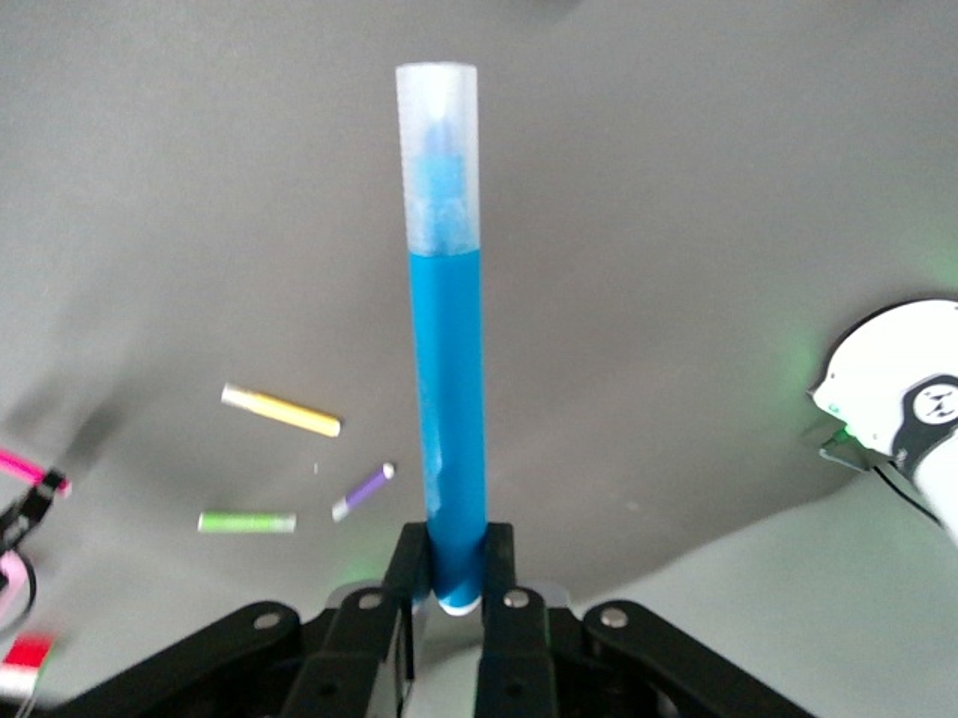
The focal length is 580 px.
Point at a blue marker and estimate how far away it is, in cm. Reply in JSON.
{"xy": [443, 343], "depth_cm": 12.1}
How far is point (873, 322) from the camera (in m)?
0.56
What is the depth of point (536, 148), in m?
0.46
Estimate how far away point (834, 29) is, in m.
0.41
